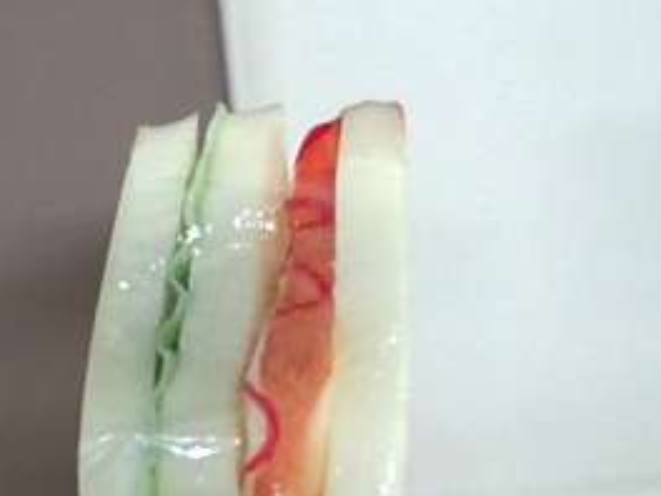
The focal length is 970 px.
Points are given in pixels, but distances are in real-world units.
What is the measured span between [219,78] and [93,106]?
1.73 inches

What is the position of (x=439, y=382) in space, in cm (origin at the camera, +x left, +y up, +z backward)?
(-4.0, -4.9, -35.1)

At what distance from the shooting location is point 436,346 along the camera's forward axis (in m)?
0.349

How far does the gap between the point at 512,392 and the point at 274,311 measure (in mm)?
220

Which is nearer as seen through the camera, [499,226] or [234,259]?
[234,259]

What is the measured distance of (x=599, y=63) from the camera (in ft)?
1.103

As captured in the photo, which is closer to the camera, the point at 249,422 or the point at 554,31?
the point at 249,422

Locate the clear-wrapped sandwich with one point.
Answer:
(259, 434)

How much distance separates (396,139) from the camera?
0.175 metres

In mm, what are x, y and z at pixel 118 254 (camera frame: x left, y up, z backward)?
(34, -1, -160)

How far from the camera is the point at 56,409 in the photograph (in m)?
0.354

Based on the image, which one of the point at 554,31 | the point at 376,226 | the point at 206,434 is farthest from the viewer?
the point at 554,31

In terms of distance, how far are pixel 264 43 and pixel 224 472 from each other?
0.223m

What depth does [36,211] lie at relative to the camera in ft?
1.125

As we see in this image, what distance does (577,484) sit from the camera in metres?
0.358

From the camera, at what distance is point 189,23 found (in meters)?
0.335

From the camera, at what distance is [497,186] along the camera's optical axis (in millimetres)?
342

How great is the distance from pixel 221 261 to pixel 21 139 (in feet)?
0.679
